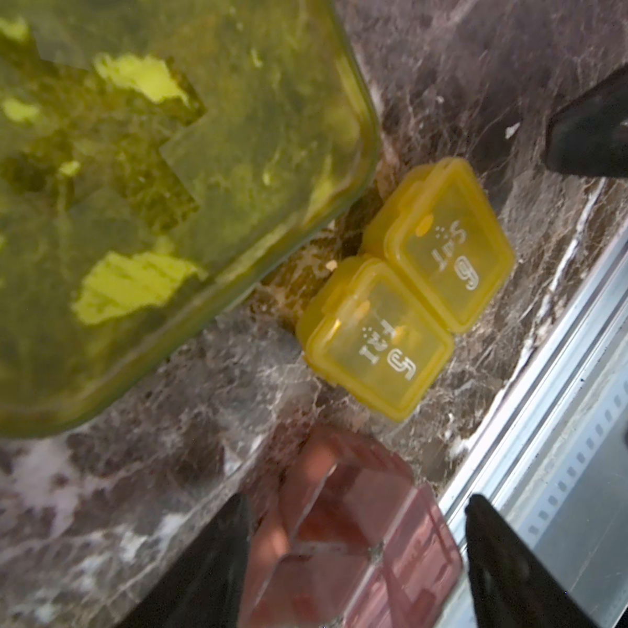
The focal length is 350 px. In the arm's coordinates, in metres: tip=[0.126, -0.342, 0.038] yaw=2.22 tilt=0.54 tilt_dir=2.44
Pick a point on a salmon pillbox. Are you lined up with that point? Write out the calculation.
Salmon pillbox: at (350, 544)
Where the gripper would land: (328, 467)
Error right in the image ≈ 0.002 m
Error up in the image ≈ -0.023 m
Image right, in the arm's axes = (cos(yaw), sin(yaw)) = (cos(2.22), sin(2.22)) = (-0.605, 0.797)
Image up, in the arm's axes = (-sin(yaw), cos(yaw)) = (-0.797, -0.605)
Move = error right · image right + error up · image up = 0.002 · (-0.605, 0.797) + (-0.023) · (-0.797, -0.605) = (0.017, 0.016) m
Target = tip + move = (0.126, -0.342) + (0.017, 0.016) = (0.143, -0.326) m
Length of the move = √(0.017² + 0.016²) = 0.023 m
Lined up (within 0.02 m)? 0.023 ≥ 0.02, so no
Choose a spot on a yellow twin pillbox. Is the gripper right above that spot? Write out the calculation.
Yellow twin pillbox: at (403, 289)
Where the gripper would land: (328, 467)
Error right in the image ≈ 0.015 m
Error up in the image ≈ 0.055 m
Image right, in the arm's axes = (cos(yaw), sin(yaw)) = (cos(2.22), sin(2.22)) = (-0.605, 0.797)
Image up, in the arm's axes = (-sin(yaw), cos(yaw)) = (-0.797, -0.605)
Move = error right · image right + error up · image up = 0.015 · (-0.605, 0.797) + 0.055 · (-0.797, -0.605) = (-0.053, -0.021) m
Target = tip + move = (0.126, -0.342) + (-0.053, -0.021) = (0.073, -0.363) m
Length of the move = √((-0.053)² + (-0.021)²) = 0.057 m
Lined up (within 0.02 m)? 0.057 ≥ 0.02, so no
